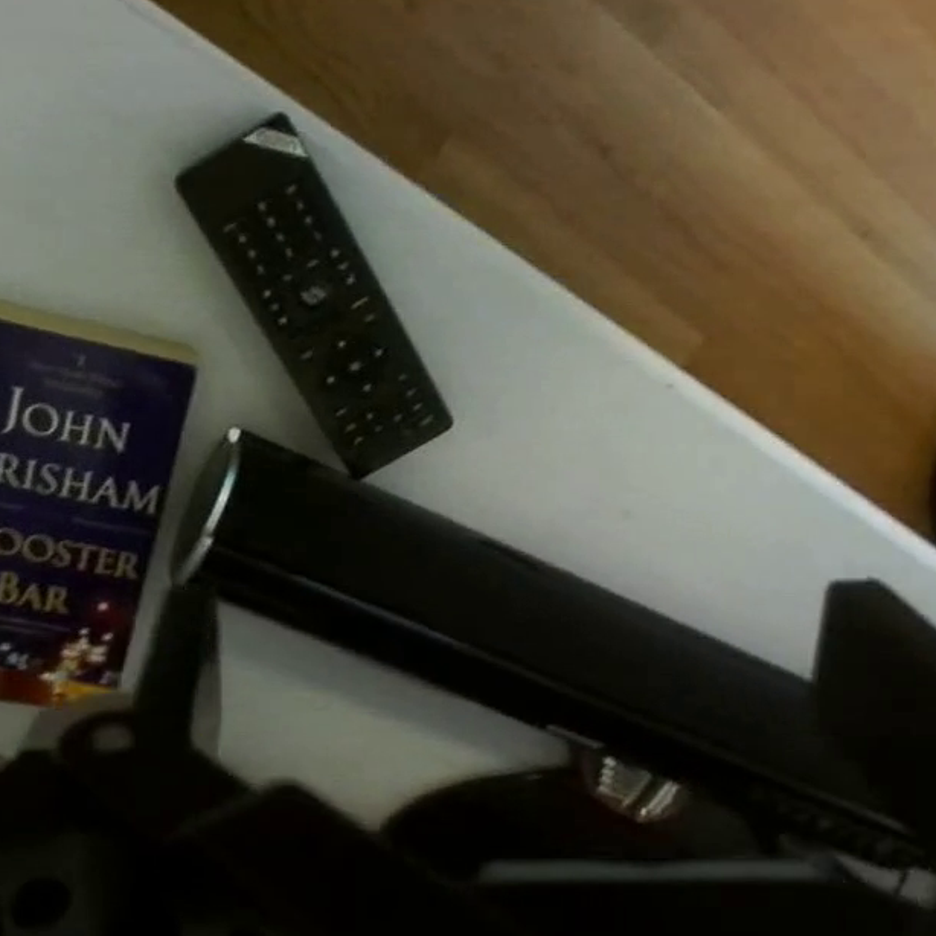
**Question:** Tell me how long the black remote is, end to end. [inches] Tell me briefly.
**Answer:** Somewhere around 6.2 inches.

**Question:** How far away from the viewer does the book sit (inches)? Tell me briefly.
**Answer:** Its depth is about 19.3 inches.

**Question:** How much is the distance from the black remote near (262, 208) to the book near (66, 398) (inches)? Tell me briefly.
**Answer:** Just about 4.7 inches.

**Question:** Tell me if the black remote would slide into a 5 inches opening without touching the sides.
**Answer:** yes

